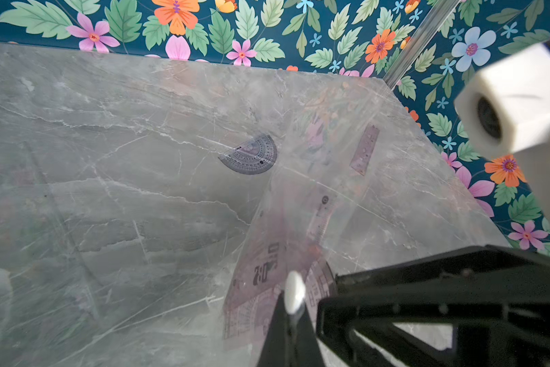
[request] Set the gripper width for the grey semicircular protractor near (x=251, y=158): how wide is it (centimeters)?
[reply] 5.4
